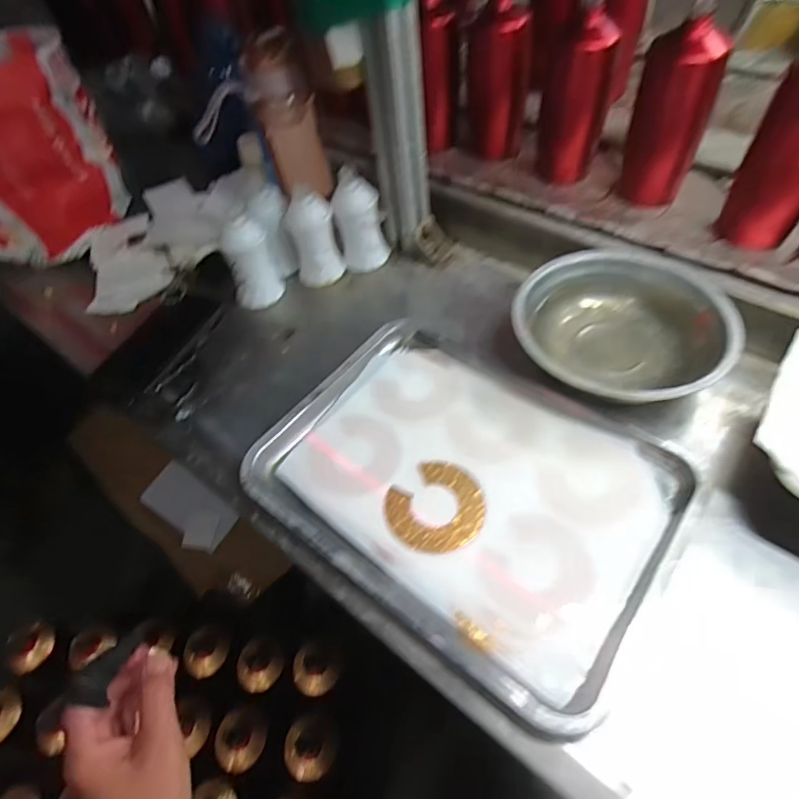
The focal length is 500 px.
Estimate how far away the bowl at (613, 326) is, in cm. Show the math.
Edge pixels: (514, 295), (739, 358)
Real size ≈ 23.1 cm
Size in the image = √((739 − 514)² + (358 − 295)²) = 234 px
Depth = focal length × real size ÷ size in the image = 500 × 23.1 ÷ 234 = 49.4 cm
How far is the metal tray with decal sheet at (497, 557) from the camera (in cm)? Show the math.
Edge pixels: (260, 437), (604, 716)
Real size ≈ 38.7 cm
Size in the image = √((604 − 260)² + (716 − 437)²) = 443 px
Depth = focal length × real size ÷ size in the image = 500 × 38.7 ÷ 443 = 43.7 cm
